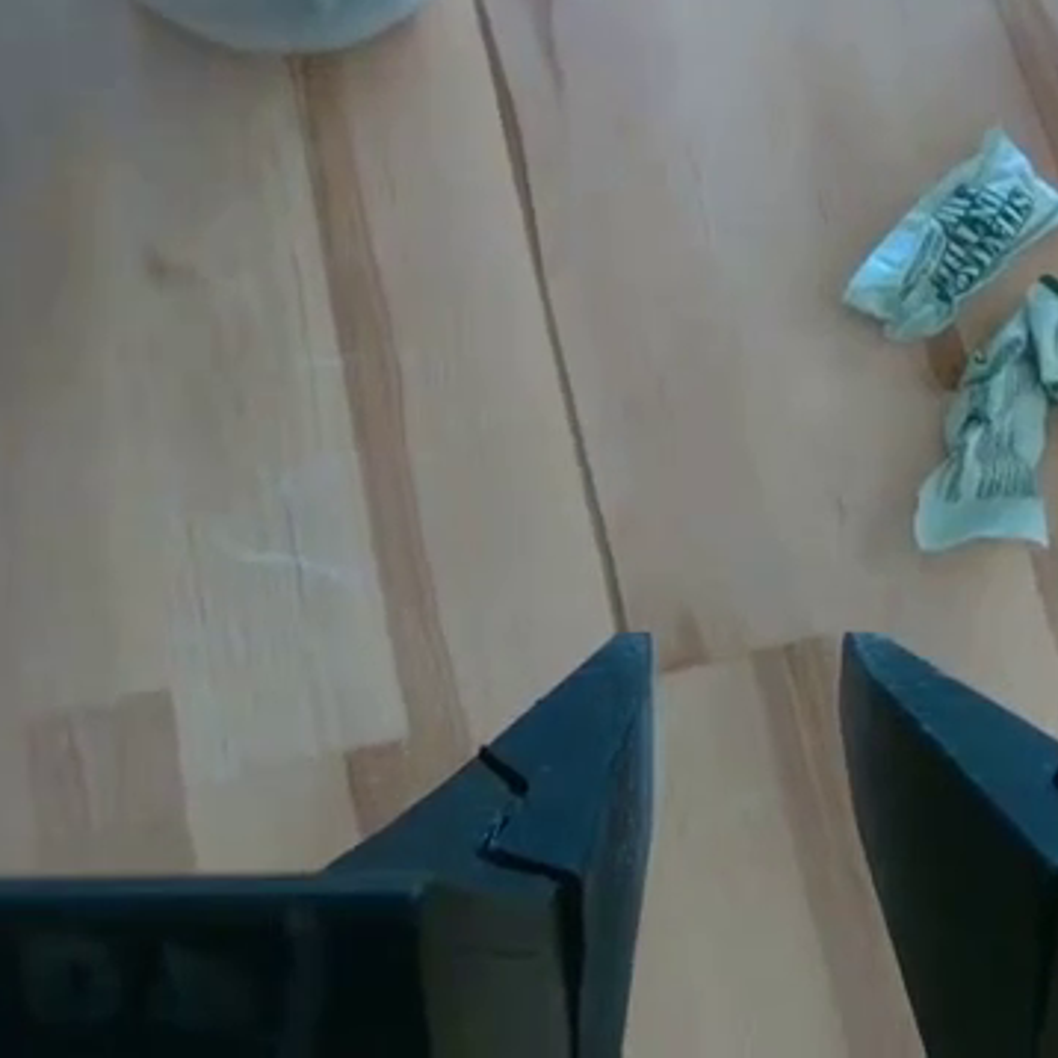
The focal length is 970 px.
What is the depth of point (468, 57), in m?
0.217
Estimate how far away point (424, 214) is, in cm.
20.9
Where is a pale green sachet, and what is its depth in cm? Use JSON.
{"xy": [988, 214], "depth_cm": 20.4}
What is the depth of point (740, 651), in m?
0.195
